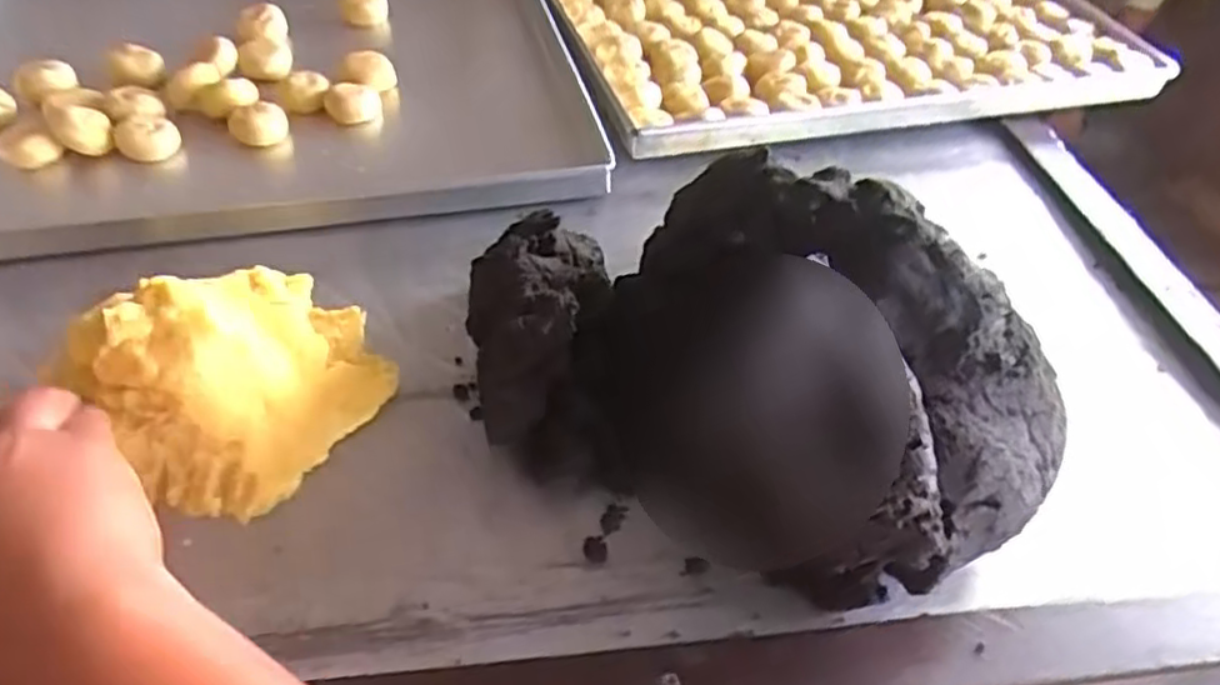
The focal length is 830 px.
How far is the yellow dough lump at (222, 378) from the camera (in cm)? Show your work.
Edge pixels: (148, 496), (364, 311)
True span ≈ 14.1 cm
Span in pixels = √((364 − 148)² + (496 − 311)²) = 284 px
Depth = focal length × true span ÷ span in pixels = 830 × 14.1 ÷ 284 = 41.2 cm
